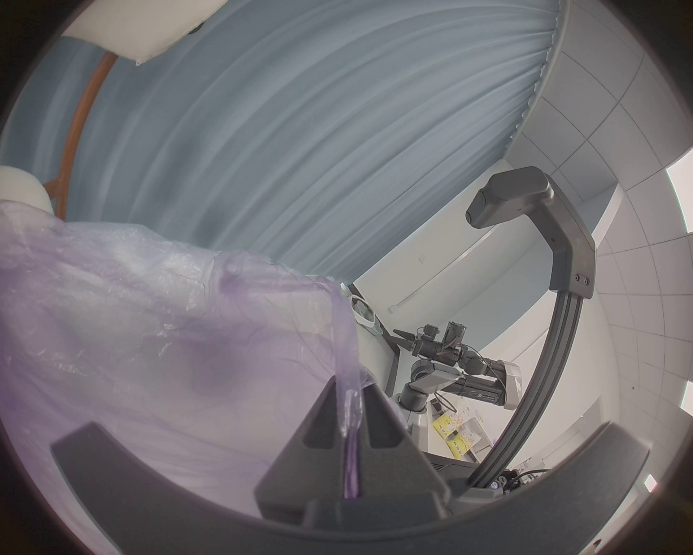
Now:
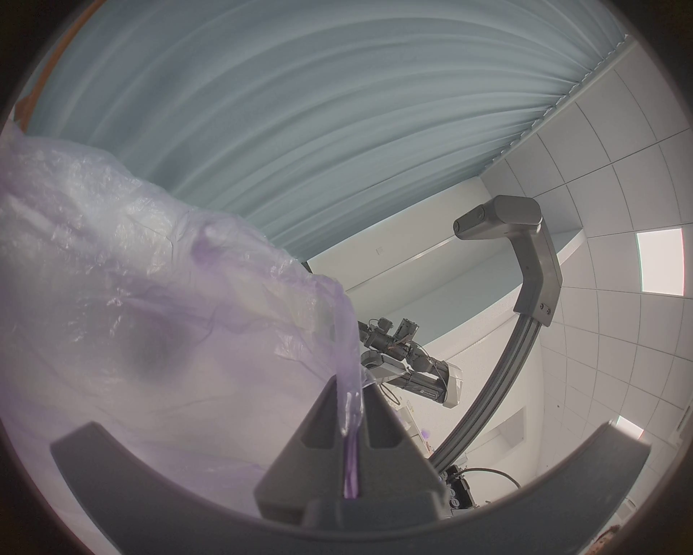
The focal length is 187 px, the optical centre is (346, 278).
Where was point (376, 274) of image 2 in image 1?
[424, 283]
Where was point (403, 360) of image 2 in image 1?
[455, 365]
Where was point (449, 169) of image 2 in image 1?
[470, 160]
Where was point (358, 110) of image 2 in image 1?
[360, 133]
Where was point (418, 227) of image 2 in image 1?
[455, 226]
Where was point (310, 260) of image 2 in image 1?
[355, 282]
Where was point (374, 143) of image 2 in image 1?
[386, 157]
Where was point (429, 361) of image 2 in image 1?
[482, 362]
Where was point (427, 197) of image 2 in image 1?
[457, 194]
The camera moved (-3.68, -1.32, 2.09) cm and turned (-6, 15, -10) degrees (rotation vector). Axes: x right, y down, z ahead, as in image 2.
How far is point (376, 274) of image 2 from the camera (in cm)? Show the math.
In image 1: (424, 283)
Lens distortion: small
Corrected for the turn = (424, 283) rotated by (6, -15, 10) degrees = (371, 272)
Shift in x = 371 - 376 = -5 px, too small to triangulate
Depth ~ 226.3 cm
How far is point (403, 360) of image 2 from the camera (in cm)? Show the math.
In image 1: (455, 365)
Lens distortion: too large to triangulate
Depth ~ 54.3 cm
